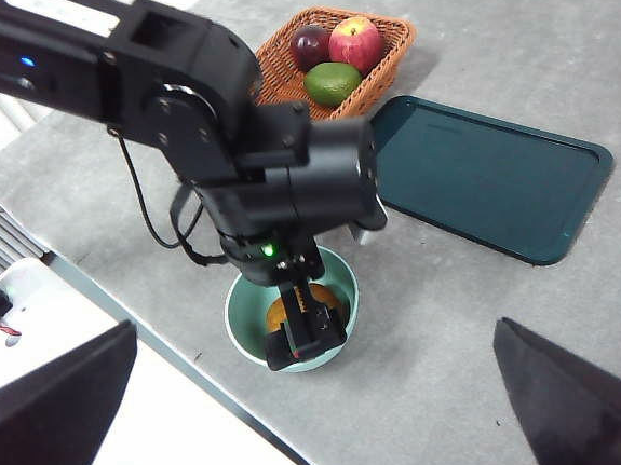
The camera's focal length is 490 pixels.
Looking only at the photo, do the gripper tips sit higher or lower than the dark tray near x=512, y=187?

lower

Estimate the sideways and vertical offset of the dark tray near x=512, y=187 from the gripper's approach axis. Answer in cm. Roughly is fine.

20 to the right and 8 down

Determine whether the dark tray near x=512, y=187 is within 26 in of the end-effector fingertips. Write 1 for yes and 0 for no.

1

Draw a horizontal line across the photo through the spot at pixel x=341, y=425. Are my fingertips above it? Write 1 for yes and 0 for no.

1

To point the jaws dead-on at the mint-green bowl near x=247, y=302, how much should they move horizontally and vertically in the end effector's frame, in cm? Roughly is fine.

6 to the left and 17 down

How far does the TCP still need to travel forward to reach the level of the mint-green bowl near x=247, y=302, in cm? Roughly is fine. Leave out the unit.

29

